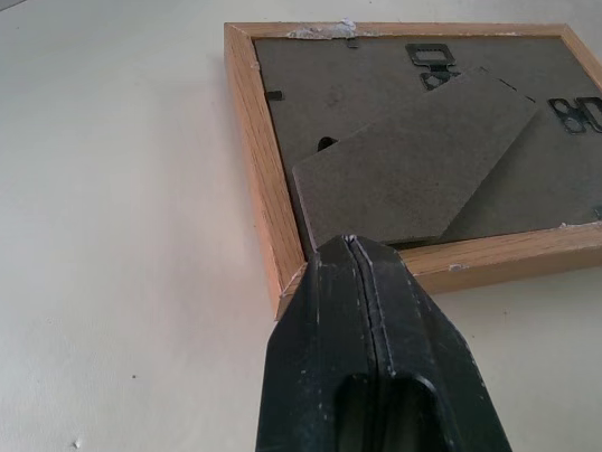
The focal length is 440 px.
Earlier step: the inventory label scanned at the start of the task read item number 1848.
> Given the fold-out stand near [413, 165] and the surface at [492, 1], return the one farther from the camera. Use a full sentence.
Comparing the fold-out stand near [413, 165] with the surface at [492, 1], the object at greater depth is the surface at [492, 1].
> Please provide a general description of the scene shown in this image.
A wooden-edged frame lies face down on a pale, lightly marked surface, with its dark backing board and black metal fittings visible. A flat, dark, angular panel rests at an angle on the backing. The black jaws of a gripper extend into view from the bottom of the image.
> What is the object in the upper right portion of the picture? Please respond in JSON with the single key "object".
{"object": "picture frame, lying face down"}
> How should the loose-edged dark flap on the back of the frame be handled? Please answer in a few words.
Gently, by its edge, without bending it.
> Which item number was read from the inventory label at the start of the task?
The item number read from the label was 1848.
